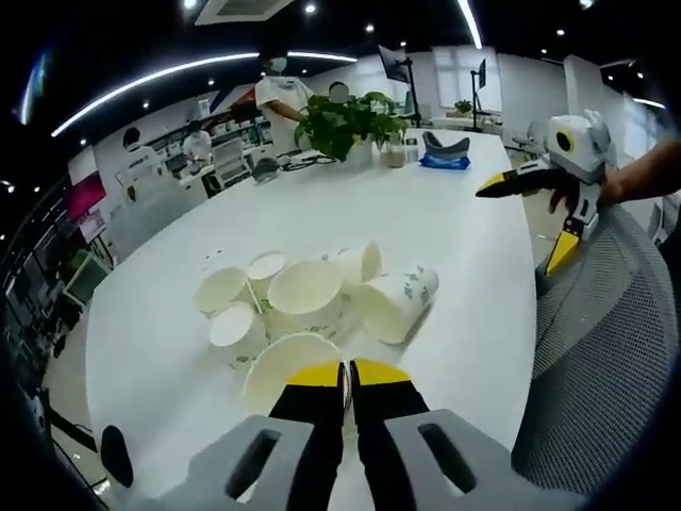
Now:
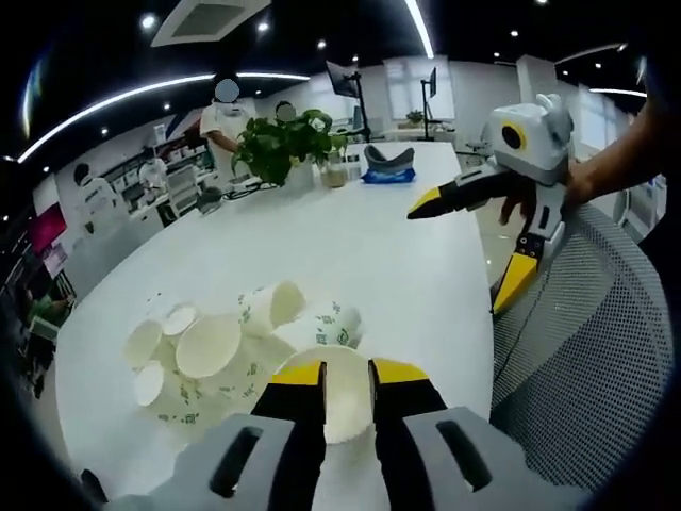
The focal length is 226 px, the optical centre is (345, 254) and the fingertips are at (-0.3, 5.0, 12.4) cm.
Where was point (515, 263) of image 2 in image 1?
[563, 239]
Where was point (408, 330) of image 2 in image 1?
[471, 298]
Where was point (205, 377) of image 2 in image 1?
[303, 314]
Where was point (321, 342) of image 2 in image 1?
[408, 295]
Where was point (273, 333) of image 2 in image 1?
[366, 284]
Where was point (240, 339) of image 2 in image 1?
[340, 283]
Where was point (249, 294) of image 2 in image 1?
[333, 254]
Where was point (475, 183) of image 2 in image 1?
[531, 174]
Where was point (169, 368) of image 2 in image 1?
[254, 311]
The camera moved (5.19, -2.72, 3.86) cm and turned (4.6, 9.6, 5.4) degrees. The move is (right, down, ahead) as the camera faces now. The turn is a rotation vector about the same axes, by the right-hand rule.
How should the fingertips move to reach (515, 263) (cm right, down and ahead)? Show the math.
Same point in image 1: (563, 239)
Lens distortion: too large to triangulate
Depth by eye ~ 13.4 cm
Right of the camera ~ 12.8 cm
Down from the camera ~ 0.7 cm
From the fingertips = (right, down, depth) - fingertips = (12.8, 0.7, 13.4) - (-0.3, 5.0, 12.4) = (13.1, -4.3, 1.0) cm
Between the fingers? no
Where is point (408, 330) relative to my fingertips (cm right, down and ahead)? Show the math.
Same point in image 1: (471, 298)
Lens distortion: too large to triangulate
Depth by eye ~ 24.3 cm
Right of the camera ~ 7.3 cm
Down from the camera ~ 8.8 cm
From the fingertips = (right, down, depth) - fingertips = (7.3, 8.8, 24.3) - (-0.3, 5.0, 12.4) = (7.6, 3.8, 11.9) cm
Between the fingers? no
